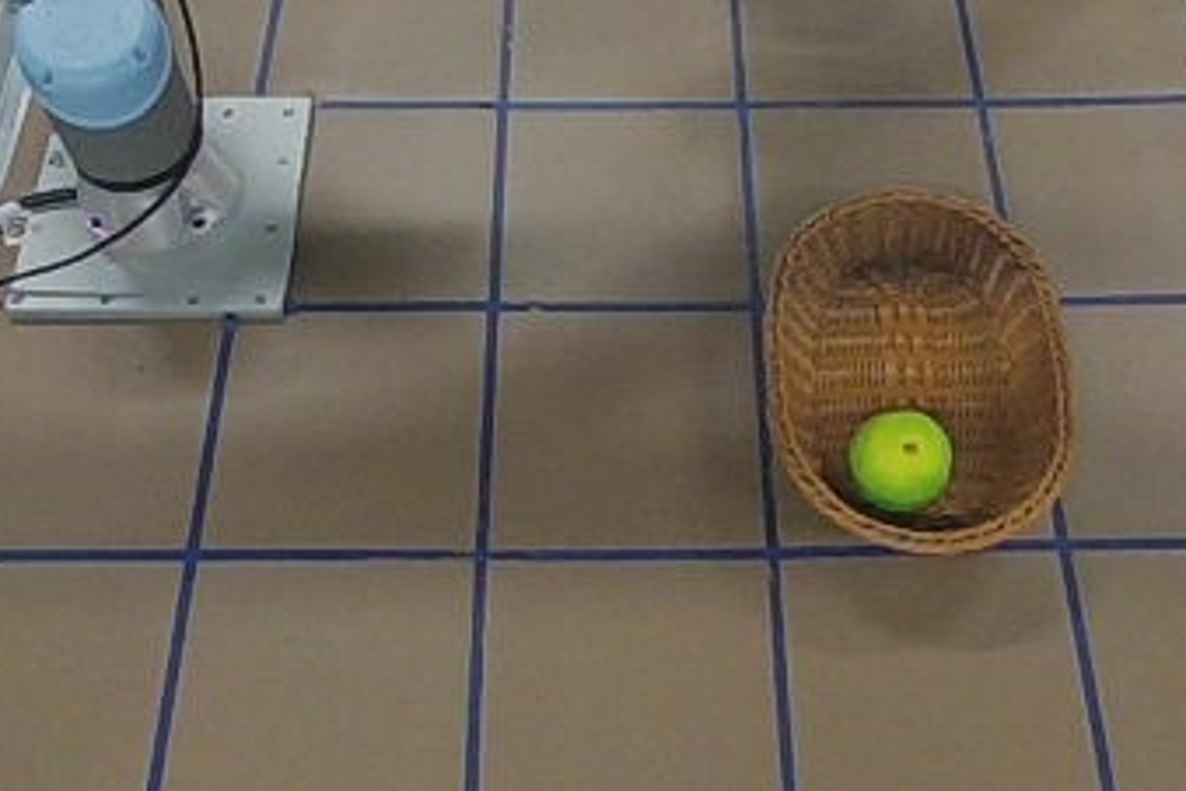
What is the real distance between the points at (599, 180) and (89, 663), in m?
0.623
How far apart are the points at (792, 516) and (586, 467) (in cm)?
17.9
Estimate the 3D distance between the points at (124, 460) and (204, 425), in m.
0.072
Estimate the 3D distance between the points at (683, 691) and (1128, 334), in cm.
51.8
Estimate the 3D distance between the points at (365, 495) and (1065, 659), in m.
0.582
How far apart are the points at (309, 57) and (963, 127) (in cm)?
66.7
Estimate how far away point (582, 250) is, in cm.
121.4
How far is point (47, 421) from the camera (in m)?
1.122
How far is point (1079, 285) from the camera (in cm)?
118.8
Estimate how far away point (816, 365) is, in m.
1.120
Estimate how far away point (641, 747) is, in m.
0.984
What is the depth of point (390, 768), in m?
0.978
